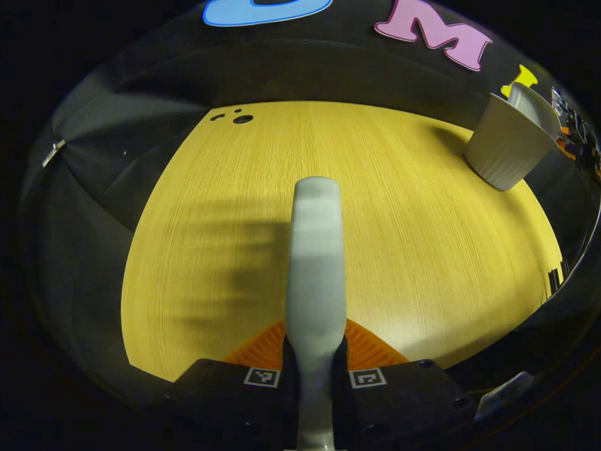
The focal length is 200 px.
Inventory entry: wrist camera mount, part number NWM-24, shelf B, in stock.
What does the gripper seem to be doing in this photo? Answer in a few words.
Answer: Holding a long pale grey object
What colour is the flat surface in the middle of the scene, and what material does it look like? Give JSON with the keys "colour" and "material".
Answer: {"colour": "yellow", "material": "wood"}
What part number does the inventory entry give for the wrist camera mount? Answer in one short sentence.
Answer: The part number is NWM-24.
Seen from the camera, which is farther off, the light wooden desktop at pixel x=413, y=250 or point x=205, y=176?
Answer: point x=205, y=176
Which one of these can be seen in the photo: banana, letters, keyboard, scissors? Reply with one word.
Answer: Letters
